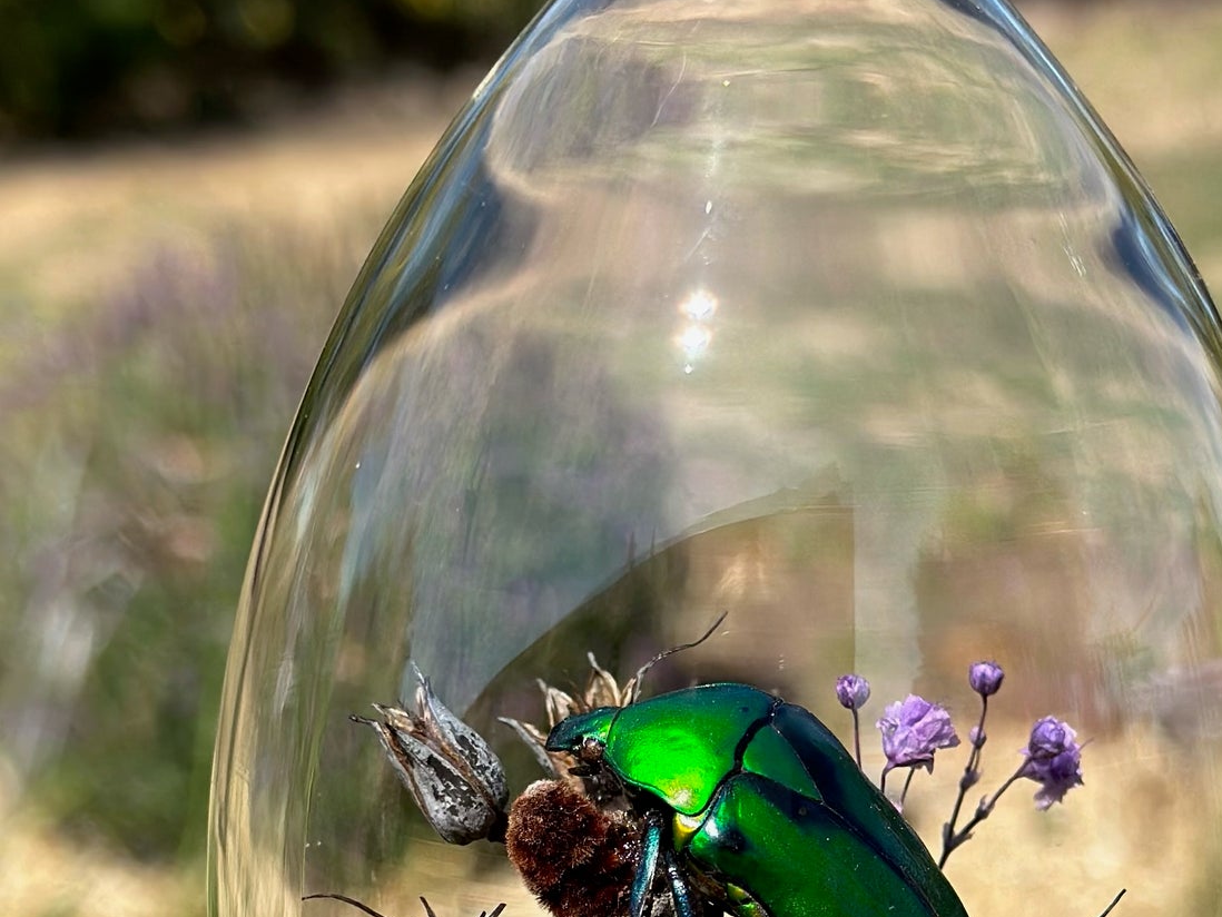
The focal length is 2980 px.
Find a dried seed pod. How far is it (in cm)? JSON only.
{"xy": [444, 767], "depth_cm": 20.4}
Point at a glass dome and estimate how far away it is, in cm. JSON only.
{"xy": [700, 848], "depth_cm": 19.8}
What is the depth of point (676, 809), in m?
0.197
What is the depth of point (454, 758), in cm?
20.4
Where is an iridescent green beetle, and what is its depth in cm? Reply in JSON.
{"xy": [775, 839], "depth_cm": 19.7}
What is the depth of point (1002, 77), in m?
0.209
